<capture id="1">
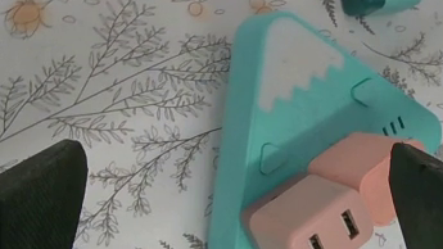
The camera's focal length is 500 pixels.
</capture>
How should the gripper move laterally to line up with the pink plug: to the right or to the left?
right
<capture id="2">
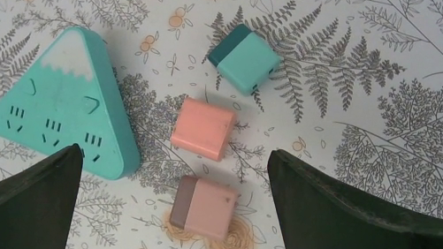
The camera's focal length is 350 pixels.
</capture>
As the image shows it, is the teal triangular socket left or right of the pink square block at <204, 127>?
left
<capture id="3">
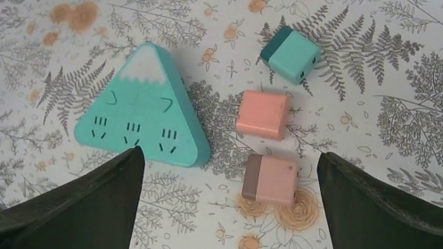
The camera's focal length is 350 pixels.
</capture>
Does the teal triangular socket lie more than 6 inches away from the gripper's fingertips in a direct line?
yes
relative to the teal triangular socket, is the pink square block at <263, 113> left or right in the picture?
right
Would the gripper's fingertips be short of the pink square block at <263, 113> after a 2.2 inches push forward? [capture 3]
yes
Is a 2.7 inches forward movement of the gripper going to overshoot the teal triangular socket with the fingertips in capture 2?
no
